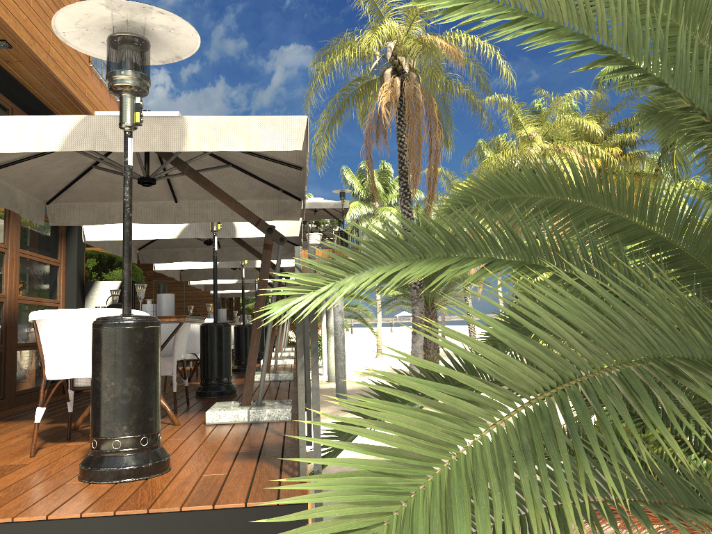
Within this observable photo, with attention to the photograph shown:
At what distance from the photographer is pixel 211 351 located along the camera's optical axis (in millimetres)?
6027

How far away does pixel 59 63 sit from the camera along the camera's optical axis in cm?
566

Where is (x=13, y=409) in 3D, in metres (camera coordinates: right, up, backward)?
(-3.11, -1.40, -5.60)

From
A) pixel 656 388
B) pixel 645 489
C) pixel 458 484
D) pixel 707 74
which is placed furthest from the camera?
pixel 707 74

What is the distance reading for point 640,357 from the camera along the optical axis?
4.53ft

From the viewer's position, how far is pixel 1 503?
2.41 meters

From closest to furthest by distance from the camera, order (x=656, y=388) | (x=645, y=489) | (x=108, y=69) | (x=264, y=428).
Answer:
(x=656, y=388)
(x=645, y=489)
(x=108, y=69)
(x=264, y=428)

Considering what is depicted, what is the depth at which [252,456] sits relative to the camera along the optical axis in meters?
3.13

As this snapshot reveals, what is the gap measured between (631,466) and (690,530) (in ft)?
3.34

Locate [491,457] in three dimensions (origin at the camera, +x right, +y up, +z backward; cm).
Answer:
(24, -36, -109)

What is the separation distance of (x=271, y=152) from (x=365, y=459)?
12.5ft

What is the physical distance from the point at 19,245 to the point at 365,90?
15479mm

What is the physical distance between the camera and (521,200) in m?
3.56

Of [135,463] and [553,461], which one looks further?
[135,463]

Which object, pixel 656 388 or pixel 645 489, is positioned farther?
pixel 645 489

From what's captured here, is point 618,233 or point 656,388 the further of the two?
point 618,233

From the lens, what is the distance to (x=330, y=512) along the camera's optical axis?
0.99 metres

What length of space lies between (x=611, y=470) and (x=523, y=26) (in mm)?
1482

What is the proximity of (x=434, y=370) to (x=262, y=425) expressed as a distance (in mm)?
3160

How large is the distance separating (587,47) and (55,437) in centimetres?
379

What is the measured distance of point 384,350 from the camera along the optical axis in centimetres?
6000

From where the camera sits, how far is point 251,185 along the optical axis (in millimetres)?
5669

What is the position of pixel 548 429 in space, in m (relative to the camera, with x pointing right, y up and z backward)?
(0.35, -0.32, -1.12)
